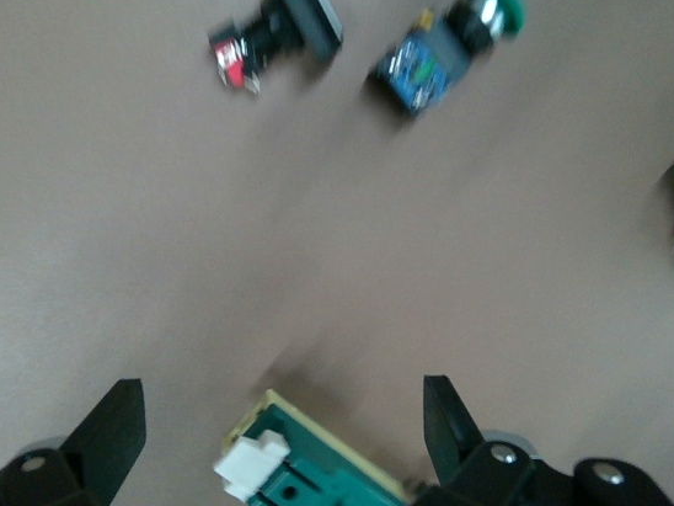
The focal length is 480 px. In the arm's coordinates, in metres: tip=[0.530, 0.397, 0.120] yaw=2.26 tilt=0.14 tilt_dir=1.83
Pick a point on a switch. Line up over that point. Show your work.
Switch: pixel (313, 475)
Where the gripper would land: (268, 281)
Error right in the image ≈ 0.018 m
Error up in the image ≈ -0.096 m
Image right, in the arm's axes = (cos(yaw), sin(yaw)) = (cos(2.26), sin(2.26)) = (-0.636, 0.772)
Image up, in the arm's axes = (-sin(yaw), cos(yaw)) = (-0.772, -0.636)
Move = error right × image right + error up × image up = 0.018 × (-0.636, 0.772) + (-0.096) × (-0.772, -0.636) = (0.063, 0.075) m
Goal = tip + move = (0.530, 0.397) + (0.063, 0.075) = (0.593, 0.472) m
Distance to move = √(0.063² + 0.075²) = 0.098 m
Already lined up (within 0.02 m)? 0.098 ≥ 0.02, so no
